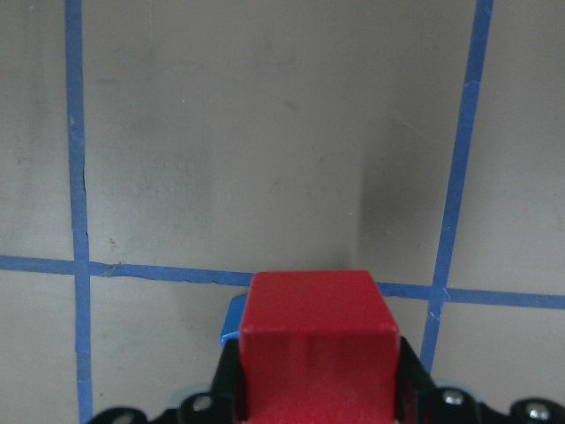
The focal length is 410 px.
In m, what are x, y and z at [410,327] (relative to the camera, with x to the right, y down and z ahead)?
(0.086, 0.078, 0.279)

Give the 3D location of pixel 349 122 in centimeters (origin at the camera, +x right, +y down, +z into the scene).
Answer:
(3.9, -5.5, 25.0)

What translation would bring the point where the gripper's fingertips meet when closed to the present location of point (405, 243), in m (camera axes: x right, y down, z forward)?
(0.067, -0.037, 0.106)

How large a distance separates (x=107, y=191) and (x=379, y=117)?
0.175m

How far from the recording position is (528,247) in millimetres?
267

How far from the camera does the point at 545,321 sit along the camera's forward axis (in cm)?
27.9

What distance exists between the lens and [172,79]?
0.244 m

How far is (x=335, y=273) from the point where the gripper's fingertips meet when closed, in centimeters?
3.7

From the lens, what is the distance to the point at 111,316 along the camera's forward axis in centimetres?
27.7

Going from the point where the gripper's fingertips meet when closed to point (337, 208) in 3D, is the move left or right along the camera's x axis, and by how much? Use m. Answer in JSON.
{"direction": "right", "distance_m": 0.022}

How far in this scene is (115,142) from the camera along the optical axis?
252mm

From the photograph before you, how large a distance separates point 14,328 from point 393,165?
0.275 m

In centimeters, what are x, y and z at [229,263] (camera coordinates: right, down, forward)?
(-3.6, 3.4, 26.9)

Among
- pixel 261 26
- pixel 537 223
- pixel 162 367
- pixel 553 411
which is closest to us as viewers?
pixel 553 411

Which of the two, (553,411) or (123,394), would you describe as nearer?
(553,411)

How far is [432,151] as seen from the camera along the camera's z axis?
0.254m

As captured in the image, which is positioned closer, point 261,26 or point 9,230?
point 261,26

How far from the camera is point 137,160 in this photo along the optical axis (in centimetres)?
25.5

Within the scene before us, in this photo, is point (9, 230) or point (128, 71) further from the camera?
point (9, 230)

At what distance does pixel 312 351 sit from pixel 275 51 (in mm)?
178

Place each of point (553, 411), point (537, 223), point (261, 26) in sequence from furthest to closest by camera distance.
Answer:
point (537, 223) → point (261, 26) → point (553, 411)

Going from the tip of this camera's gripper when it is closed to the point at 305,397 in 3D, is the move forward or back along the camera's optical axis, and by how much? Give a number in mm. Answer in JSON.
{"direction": "back", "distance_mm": 27}

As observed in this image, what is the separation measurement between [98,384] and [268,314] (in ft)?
0.698

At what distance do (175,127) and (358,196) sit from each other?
0.121 meters

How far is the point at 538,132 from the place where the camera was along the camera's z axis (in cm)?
25.1

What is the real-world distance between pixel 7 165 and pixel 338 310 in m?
0.231

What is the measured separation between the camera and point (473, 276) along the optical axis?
0.272 metres
